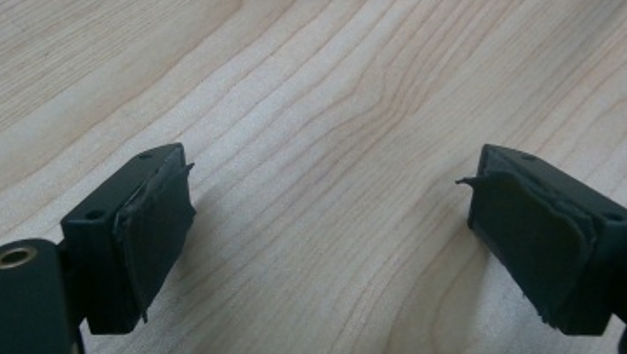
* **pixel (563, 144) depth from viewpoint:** 4.5in.
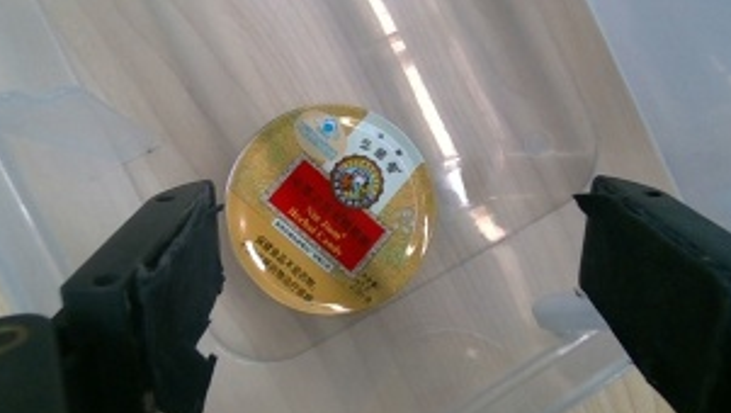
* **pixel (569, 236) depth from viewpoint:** 8.7in.
